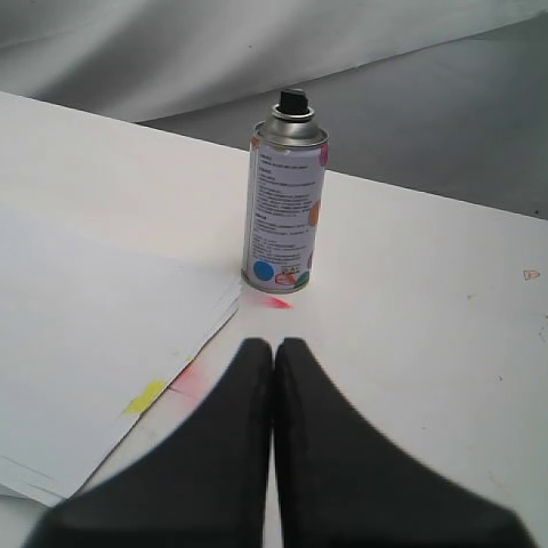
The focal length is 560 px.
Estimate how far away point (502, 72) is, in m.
0.834
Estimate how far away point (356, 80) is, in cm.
90.9
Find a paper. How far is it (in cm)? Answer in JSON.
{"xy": [39, 331], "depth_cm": 40.1}
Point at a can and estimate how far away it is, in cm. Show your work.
Position in the image: (285, 208)
Endpoints: (278, 294), (294, 89)
Span in pixels = sqrt((294 - 278)**2 + (294 - 89)**2) = 206 px
Physical span ~ 16.4 cm
Distance from the camera = focal length * physical span / span in pixels = 560 * 16.4 / 206 = 44.6 cm
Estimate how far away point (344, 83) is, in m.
0.917
